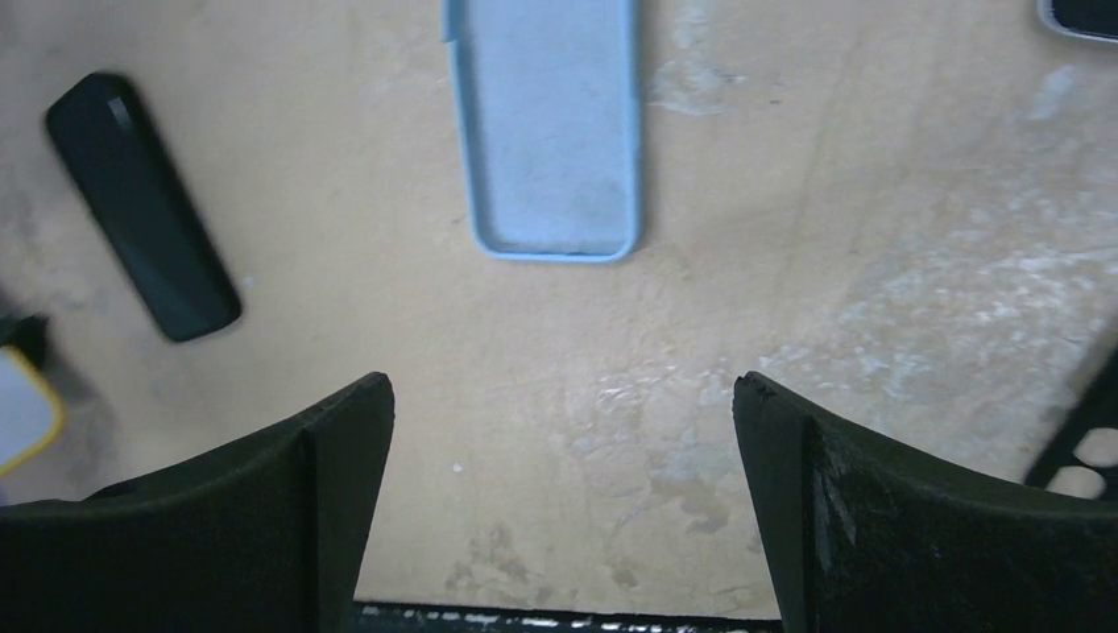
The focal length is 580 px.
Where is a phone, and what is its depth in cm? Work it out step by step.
Position in the image: (99, 121)
Edges: (78, 84), (203, 334)
Size in pixels = √((203 - 78)² + (334 - 84)²) = 280 px
Physical size ≈ 15.1 cm
Distance = focal length · physical size / size in pixels = 580 · 15.1 / 280 = 31.3 cm
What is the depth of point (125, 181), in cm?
32.5
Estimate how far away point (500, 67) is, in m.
0.232
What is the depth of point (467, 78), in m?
0.239
